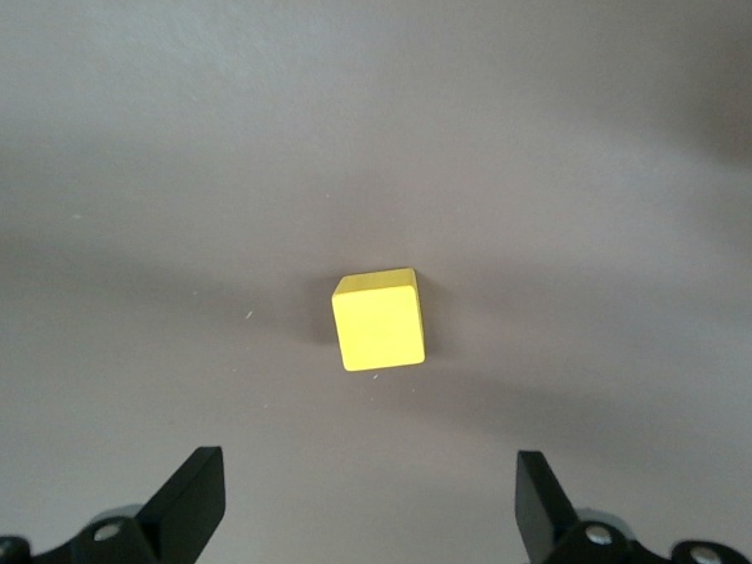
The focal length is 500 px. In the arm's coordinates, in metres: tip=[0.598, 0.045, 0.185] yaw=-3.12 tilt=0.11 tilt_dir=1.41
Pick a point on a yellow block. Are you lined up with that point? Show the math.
Yellow block: pixel (376, 312)
Spot straight below the gripper: (391, 331)
Gap right in the image ≈ -0.009 m
Gap up in the image ≈ 0.012 m
Image right, in the arm's axes = (cos(yaw), sin(yaw)) = (cos(-3.12), sin(-3.12)) = (-1.000, -0.022)
Image up, in the arm's axes = (-sin(yaw), cos(yaw)) = (0.022, -1.000)
Move = gap right × image right + gap up × image up = -0.009 × (-1.000, -0.022) + 0.012 × (0.022, -1.000) = (0.009, -0.012) m
Goal = tip + move = (0.598, 0.045) + (0.009, -0.012) = (0.607, 0.033) m
Length of the move = √(0.009² + (-0.012)²) = 0.015 m
Lined up (within 0.02 m)? 0.015 < 0.02, so yes
